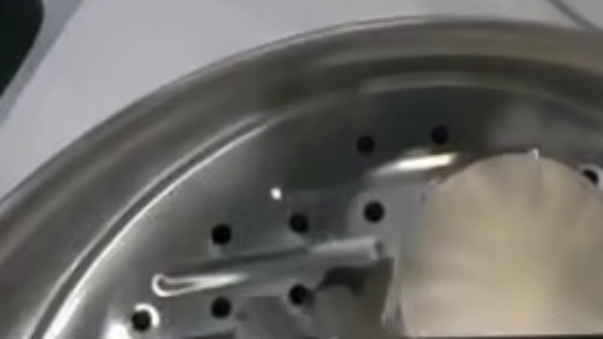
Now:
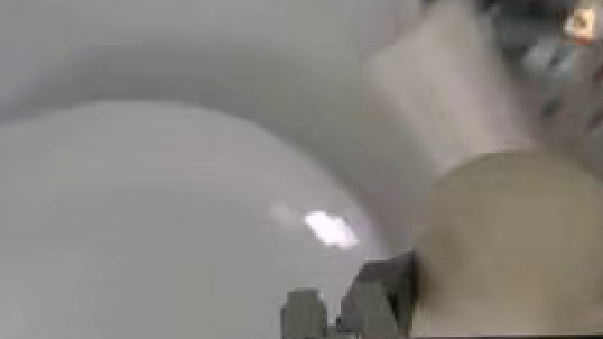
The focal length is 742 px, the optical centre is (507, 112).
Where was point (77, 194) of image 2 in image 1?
out of view
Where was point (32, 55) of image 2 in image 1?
out of view
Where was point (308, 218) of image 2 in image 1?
out of view
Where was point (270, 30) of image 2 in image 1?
out of view
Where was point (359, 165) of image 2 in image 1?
out of view
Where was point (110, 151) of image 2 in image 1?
out of view
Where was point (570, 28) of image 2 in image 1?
out of view
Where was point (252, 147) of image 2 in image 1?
out of view
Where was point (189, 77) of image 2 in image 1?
out of view
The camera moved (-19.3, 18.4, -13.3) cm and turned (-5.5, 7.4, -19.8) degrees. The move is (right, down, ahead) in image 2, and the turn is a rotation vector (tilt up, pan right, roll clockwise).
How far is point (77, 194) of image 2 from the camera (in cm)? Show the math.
In image 1: out of view, so can't triangulate
Depth by eye ≈ 42.2 cm
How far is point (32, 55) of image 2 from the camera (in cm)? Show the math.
In image 1: out of view, so can't triangulate
Depth by eye ≈ 42.1 cm
